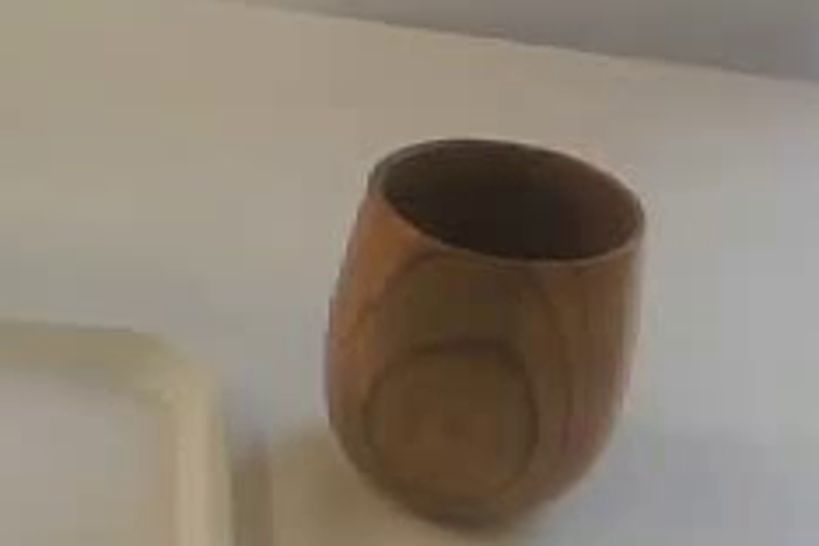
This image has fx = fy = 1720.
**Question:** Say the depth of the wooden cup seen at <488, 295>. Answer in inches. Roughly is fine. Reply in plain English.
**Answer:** About 15 in from the camera.

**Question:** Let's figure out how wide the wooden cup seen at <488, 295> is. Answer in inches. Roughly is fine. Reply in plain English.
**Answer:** Maybe 3 in.

